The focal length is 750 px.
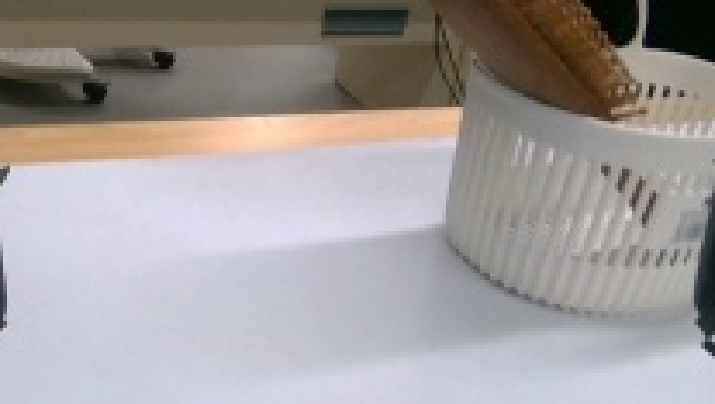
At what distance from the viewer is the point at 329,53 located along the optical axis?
251.8 cm

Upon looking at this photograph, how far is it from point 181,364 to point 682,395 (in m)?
0.21

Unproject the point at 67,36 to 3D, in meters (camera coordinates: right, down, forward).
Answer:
(-0.573, -0.326, 1.403)

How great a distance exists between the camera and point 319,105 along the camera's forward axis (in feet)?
6.97

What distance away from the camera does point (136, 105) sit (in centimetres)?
192.8

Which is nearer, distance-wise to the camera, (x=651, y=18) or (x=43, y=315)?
(x=43, y=315)

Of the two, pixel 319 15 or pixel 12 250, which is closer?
pixel 12 250

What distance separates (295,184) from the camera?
1.474 ft

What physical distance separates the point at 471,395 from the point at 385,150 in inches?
8.88

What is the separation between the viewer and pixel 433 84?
187.3 cm

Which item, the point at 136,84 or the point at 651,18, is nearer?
the point at 651,18

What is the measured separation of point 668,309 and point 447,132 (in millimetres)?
232

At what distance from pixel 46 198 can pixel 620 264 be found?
0.29m

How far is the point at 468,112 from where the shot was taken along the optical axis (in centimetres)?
37.9

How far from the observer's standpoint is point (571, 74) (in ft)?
1.06

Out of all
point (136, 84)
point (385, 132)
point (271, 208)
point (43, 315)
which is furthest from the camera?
point (136, 84)

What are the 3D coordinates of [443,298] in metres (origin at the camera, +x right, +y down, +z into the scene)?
(0.040, 0.046, 0.376)

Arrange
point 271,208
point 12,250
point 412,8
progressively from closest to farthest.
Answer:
point 12,250 → point 271,208 → point 412,8

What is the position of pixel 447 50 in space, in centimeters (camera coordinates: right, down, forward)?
(21.0, -36.5, 180.4)

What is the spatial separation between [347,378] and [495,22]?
0.16 metres

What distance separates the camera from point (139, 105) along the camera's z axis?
193.2cm

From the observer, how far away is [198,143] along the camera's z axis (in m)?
0.52

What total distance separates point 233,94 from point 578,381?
6.065 ft
